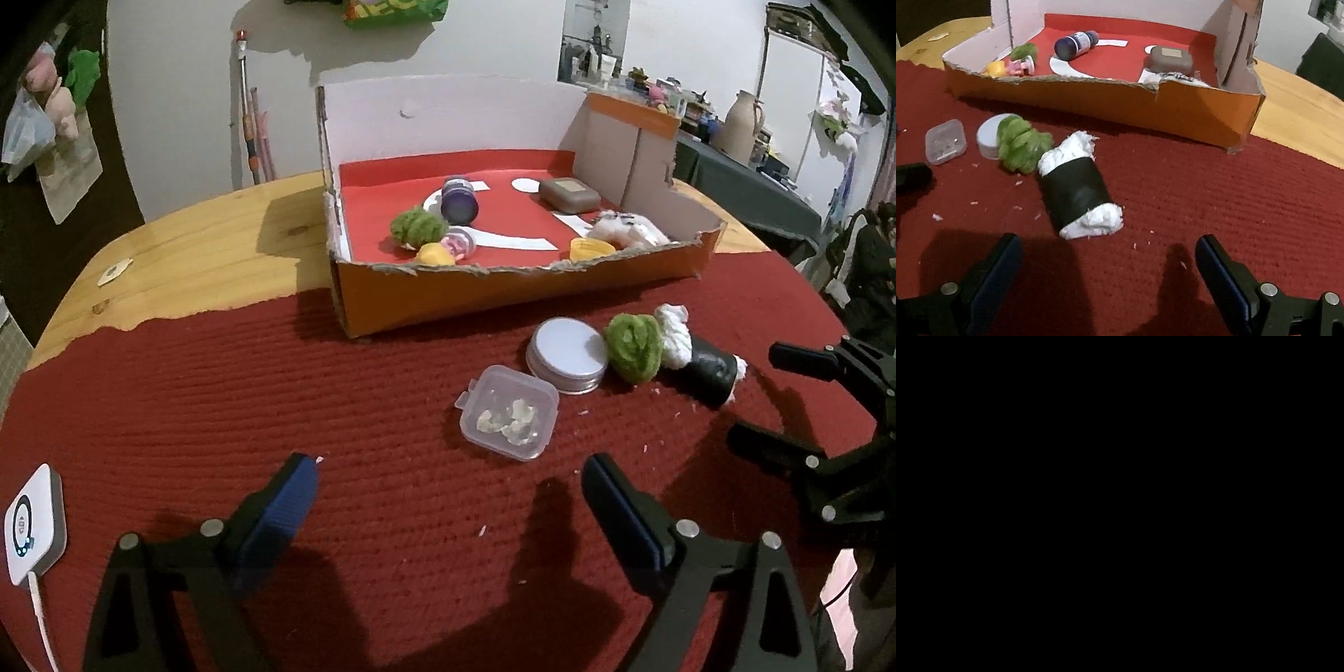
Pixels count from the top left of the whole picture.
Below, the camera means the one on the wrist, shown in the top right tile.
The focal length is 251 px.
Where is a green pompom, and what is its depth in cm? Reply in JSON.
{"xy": [1021, 147], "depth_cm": 14.2}
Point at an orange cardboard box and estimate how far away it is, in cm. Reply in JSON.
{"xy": [1109, 106], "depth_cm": 16.4}
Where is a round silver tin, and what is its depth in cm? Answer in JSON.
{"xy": [988, 138], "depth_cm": 16.0}
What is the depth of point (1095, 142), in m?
0.171
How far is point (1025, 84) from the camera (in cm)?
15.8
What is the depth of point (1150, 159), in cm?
16.4
